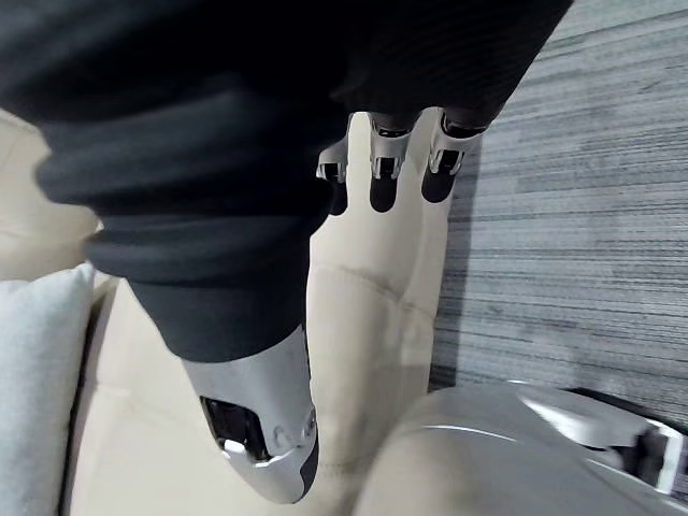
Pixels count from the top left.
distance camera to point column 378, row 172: 17.2 centimetres
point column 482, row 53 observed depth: 6.0 centimetres
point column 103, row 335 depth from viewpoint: 44.4 centimetres
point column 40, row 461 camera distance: 38.9 centimetres
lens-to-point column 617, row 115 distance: 56.2 centimetres
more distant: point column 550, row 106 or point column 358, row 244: point column 550, row 106
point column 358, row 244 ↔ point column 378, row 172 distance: 20.5 centimetres
